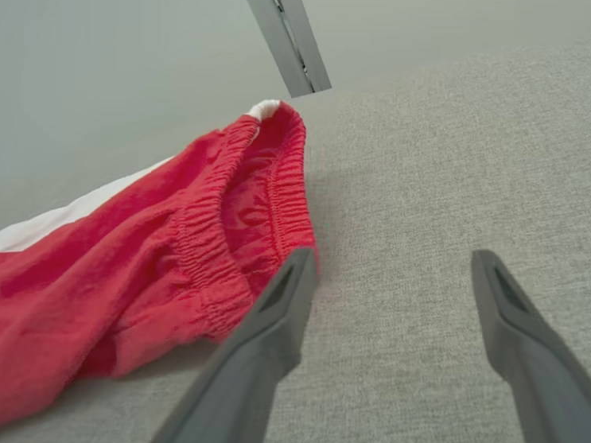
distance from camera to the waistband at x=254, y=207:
18.7 cm
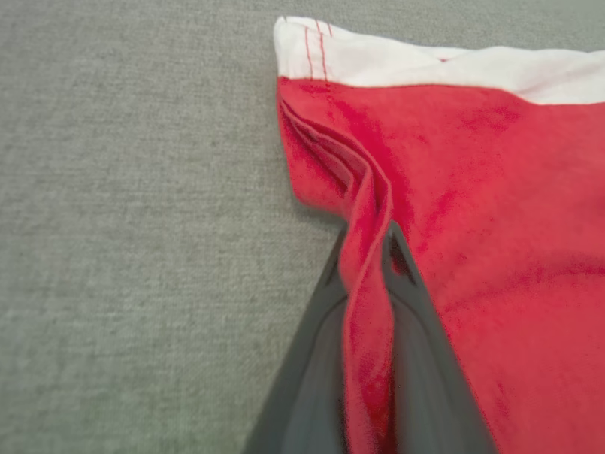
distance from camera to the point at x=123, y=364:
9.0 cm
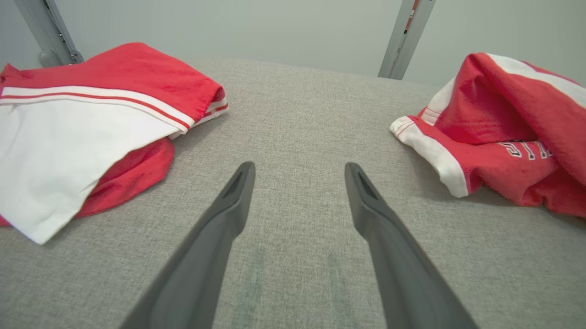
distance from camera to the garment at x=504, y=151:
16.2 cm
